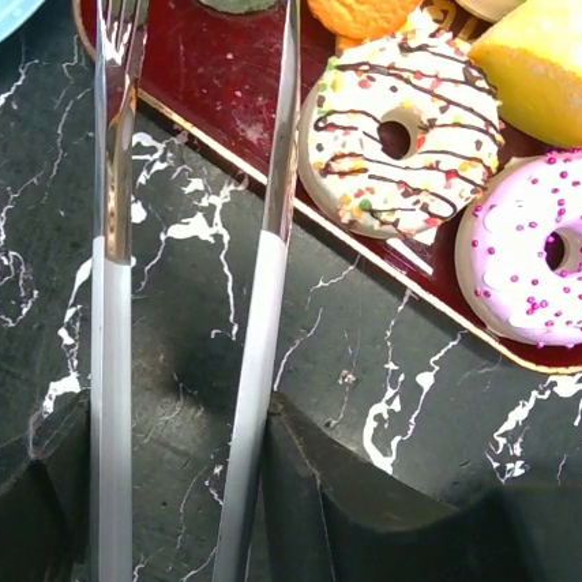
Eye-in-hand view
(1) In pixel coordinates where y counts downward from the top row, which of the yellow cake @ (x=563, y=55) or the pink donut has the smaller y value?
Solution: The yellow cake
(2) If a banner gradually covered the image from the bottom up, which of the pink donut or the yellow cake would be hidden first?
Solution: The pink donut
(3) From which side should air be blown at the yellow cake to move it away from the photo's middle, left or right?
Solution: Left
